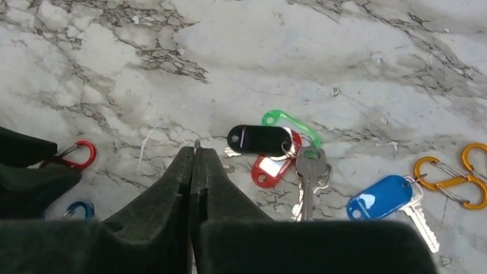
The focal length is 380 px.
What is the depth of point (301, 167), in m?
0.27
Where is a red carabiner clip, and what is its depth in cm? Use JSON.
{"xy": [58, 159], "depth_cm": 30.4}
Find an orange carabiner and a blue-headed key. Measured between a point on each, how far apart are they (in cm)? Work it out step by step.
Orange carabiner: at (459, 178), depth ≈ 25.9 cm
Blue-headed key: at (392, 192), depth ≈ 26.1 cm
Offset in the image plane ≈ 4.8 cm
Depth offset = 26.1 − 25.9 = 0.2 cm
Straight-line distance = √(offset in the image plane² + depth offset²) = √(4.8² + 0.2²) = 4.8 cm
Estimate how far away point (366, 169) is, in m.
0.27
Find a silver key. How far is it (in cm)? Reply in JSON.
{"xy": [413, 208], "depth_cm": 25.9}
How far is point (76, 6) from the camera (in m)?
0.35
